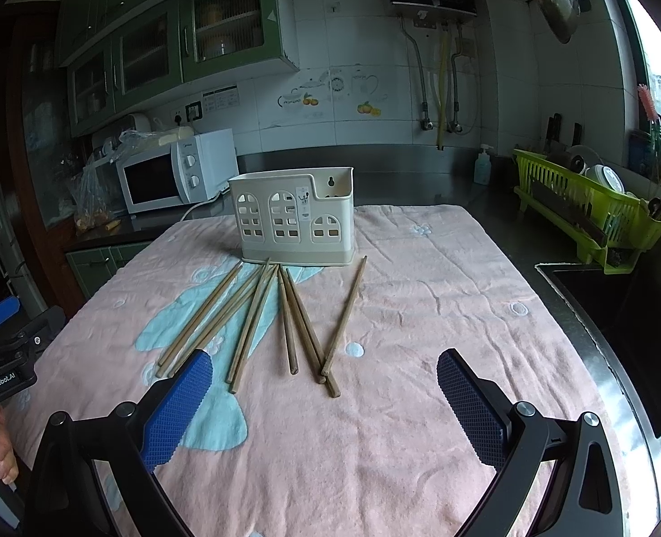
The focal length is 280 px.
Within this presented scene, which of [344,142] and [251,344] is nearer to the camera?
[251,344]

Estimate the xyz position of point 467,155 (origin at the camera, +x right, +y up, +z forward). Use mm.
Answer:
(605, 502, 1047)

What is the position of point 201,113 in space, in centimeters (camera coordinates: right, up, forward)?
(-58.5, 71.9, 103.6)

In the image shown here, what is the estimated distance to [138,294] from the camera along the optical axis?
398 mm

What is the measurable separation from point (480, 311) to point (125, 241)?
42.00 inches

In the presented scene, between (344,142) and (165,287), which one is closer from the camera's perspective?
(165,287)

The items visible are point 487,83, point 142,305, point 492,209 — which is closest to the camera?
point 142,305

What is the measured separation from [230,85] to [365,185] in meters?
0.764

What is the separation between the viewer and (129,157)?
2.649 ft

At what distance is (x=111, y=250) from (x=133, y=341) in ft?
2.566

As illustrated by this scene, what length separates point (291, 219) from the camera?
1.347 feet

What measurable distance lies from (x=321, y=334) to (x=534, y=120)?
47.35 inches

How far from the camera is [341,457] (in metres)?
0.183

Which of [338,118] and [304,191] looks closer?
[304,191]

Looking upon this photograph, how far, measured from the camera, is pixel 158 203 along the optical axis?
905mm

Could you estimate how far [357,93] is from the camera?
98.2 cm

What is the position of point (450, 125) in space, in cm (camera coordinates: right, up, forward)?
(51.2, 60.9, 99.0)

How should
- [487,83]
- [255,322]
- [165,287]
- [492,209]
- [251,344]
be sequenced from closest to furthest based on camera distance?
[251,344]
[255,322]
[165,287]
[492,209]
[487,83]

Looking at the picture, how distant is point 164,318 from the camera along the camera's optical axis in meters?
0.346

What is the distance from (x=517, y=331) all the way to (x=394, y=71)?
1094 mm

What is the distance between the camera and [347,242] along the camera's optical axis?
42.3 centimetres

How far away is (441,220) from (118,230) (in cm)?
108.1

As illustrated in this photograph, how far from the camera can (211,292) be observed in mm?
394
